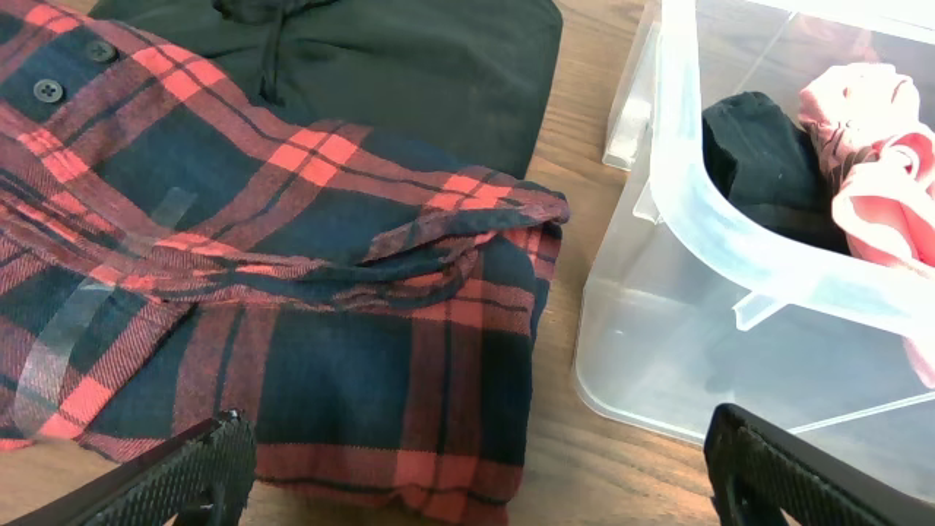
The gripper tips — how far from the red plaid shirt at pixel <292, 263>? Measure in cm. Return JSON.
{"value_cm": 11.9}

